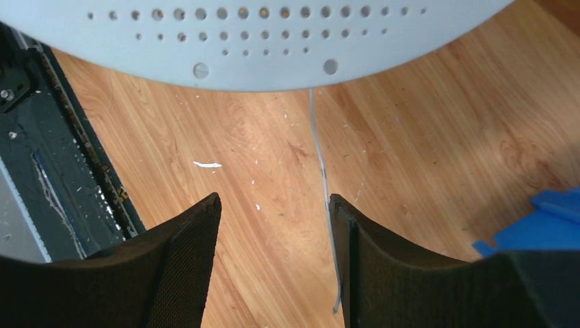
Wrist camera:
<question>Would the blue bin at 546,231 be close enough for the gripper fingertips to reach if they can move at most 4 inches in a straight line? Reply YES or NO.</question>
<answer>NO</answer>
<question>Tell me whether the dot-perforated silver-grey plastic spool at 250,44 needs to go down or up in the image to reach the blue bin at 546,231.</question>
<answer>down</answer>
<question>If the robot picked up the blue bin at 546,231, which horizontal direction would it need to carry it to reach the dot-perforated silver-grey plastic spool at 250,44?</question>
<answer>left</answer>
<question>When the dot-perforated silver-grey plastic spool at 250,44 is moved over to the blue bin at 546,231, does it end up farther from the camera or closer to it?</question>
<answer>farther</answer>
